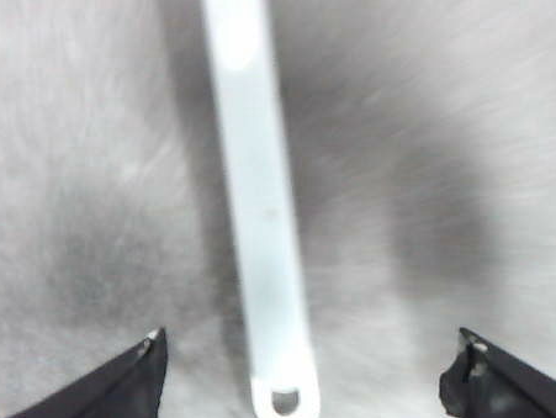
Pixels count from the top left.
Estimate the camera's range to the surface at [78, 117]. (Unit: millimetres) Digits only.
198
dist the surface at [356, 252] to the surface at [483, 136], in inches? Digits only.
2.5
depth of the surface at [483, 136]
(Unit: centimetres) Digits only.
20.2
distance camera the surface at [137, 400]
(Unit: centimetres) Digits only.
11.2
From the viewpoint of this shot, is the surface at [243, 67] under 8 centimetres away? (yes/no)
no
